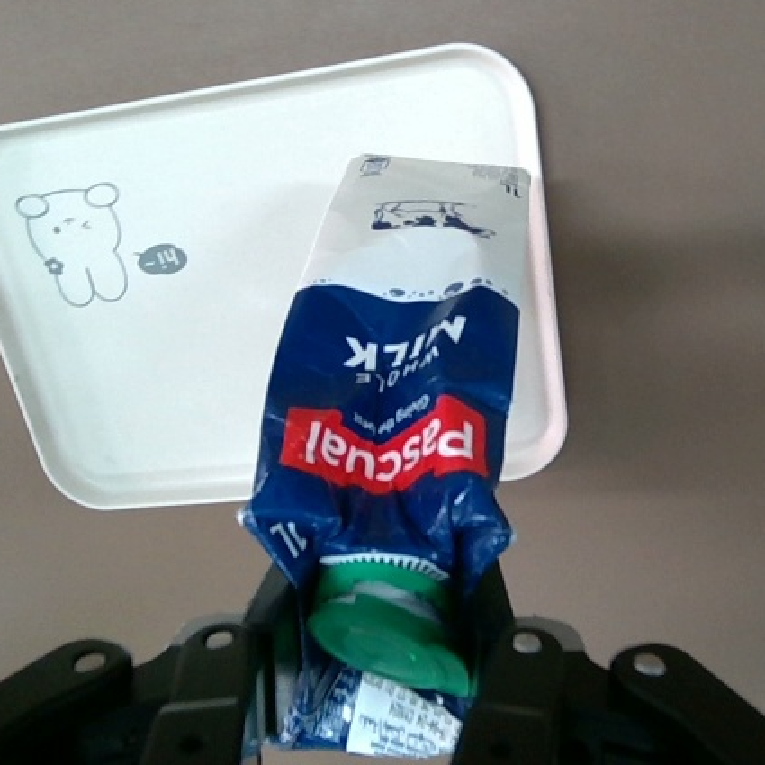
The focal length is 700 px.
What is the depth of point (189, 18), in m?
0.335
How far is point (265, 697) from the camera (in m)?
0.122
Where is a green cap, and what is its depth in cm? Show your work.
Position in the image: (386, 618)
Opposite edges: (383, 675), (417, 571)
Apparent size = sqrt((417 - 383)**2 + (675 - 571)**2) = 109 px
Real size ~ 2.1 cm
Distance = focal length * real size / apparent size = 700 * 2.1 / 109 = 13.5 cm
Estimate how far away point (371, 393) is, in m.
0.147
